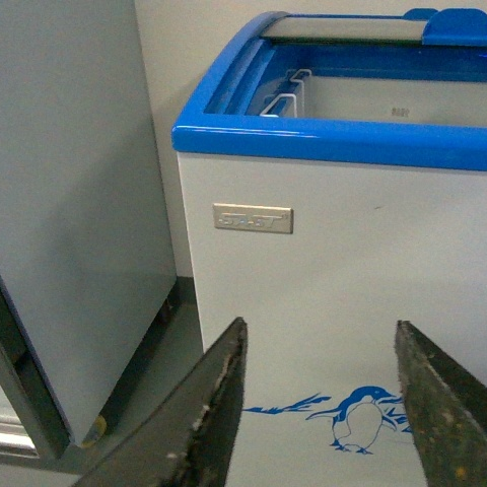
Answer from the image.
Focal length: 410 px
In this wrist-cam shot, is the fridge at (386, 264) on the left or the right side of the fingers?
right
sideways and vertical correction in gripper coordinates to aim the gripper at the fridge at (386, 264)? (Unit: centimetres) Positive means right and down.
8.2, 12.2
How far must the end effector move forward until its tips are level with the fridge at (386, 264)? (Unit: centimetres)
22.6
